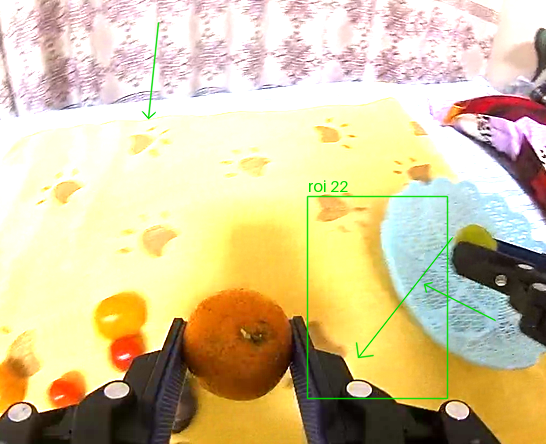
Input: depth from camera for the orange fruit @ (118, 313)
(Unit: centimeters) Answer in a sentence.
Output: The camera is separated from the orange fruit @ (118, 313) by 22.7 cm.
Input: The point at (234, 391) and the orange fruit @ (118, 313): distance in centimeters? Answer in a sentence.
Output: Measured point to point, the point at (234, 391) and the orange fruit @ (118, 313) are 17.2 cm apart.
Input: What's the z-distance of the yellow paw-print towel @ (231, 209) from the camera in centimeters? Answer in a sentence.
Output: Measured from the camera, the yellow paw-print towel @ (231, 209) is 35.6 cm away.
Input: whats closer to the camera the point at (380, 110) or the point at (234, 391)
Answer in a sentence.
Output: Checking the point at (380, 110) against the point at (234, 391), the one with less depth is the point at (234, 391).
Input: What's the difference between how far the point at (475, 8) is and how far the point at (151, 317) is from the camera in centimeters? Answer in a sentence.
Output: The difference in camera distance, the point at (475, 8) minus the point at (151, 317), is 55.2 cm.
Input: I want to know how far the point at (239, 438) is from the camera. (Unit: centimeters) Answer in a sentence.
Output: By my estimate, the point at (239, 438) is 19.6 cm from the camera.
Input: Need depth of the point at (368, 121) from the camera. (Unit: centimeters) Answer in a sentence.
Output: The point at (368, 121) lies at roughly 49.7 cm from the camera.
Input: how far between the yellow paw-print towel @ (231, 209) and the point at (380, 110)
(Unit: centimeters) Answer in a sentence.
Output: In the real scene, the yellow paw-print towel @ (231, 209) and the point at (380, 110) are separated by 32.1 cm, point to point.
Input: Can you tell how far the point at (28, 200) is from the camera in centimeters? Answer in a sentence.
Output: Measured from the camera, the point at (28, 200) is 33.3 cm away.
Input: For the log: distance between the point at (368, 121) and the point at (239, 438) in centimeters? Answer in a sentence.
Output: The straight-line distance between the point at (368, 121) and the point at (239, 438) is 46.5 cm.
